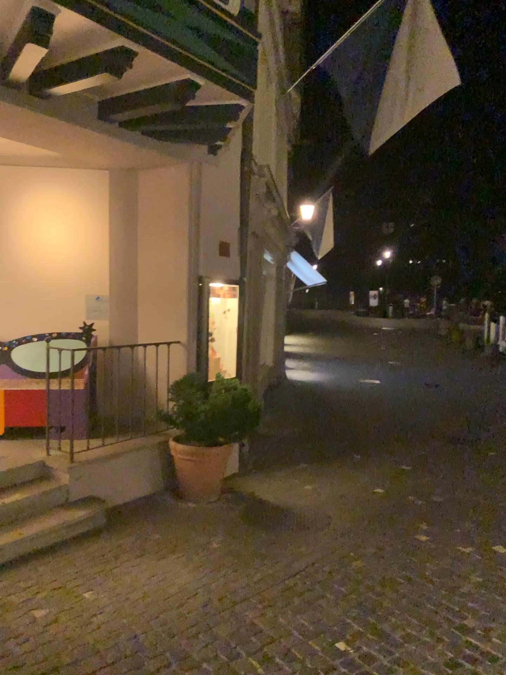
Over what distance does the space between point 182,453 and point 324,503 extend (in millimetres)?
1265

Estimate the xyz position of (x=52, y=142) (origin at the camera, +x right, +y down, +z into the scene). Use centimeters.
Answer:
(-154, -145, 434)

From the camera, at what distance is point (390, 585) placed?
3.35m

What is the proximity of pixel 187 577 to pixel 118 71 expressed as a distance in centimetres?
307

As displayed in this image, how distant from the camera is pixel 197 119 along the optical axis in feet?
13.7

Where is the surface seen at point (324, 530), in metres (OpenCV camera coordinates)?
(0.54, 1.48, 4.18)

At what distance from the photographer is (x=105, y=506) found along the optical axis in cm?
428

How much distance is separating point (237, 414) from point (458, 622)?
7.30ft

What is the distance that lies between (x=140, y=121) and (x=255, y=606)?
329 cm

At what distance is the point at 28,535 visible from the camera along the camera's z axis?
3.60 meters

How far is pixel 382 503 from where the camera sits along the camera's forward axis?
4766 millimetres

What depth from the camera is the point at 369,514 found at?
4520 millimetres

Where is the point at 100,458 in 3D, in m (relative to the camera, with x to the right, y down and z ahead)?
(-1.21, 1.02, 4.48)

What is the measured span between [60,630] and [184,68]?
3257 millimetres

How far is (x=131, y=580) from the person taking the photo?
3.29 m

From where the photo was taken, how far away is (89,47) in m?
3.13

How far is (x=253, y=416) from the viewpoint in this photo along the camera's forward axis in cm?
474

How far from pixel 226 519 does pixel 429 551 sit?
4.86 ft
